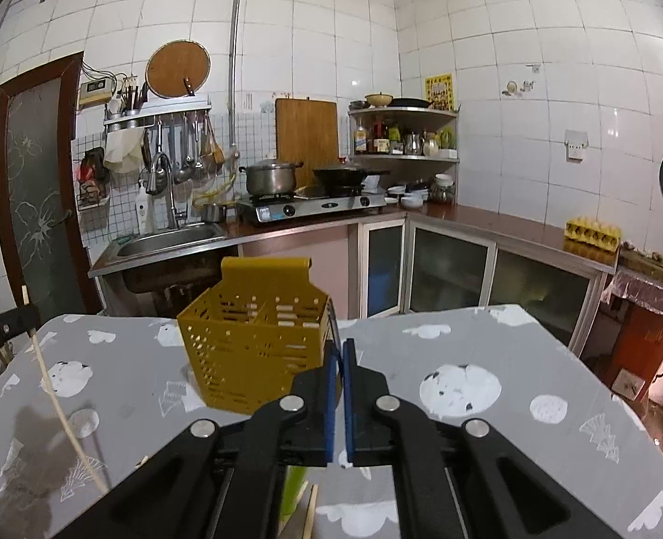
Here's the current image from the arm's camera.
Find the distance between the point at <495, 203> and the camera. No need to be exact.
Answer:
5ft
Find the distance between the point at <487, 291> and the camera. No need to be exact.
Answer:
4ft
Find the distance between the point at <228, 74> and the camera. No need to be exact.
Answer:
4ft
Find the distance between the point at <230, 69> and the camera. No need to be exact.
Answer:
4ft
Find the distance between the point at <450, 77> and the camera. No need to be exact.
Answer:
5ft
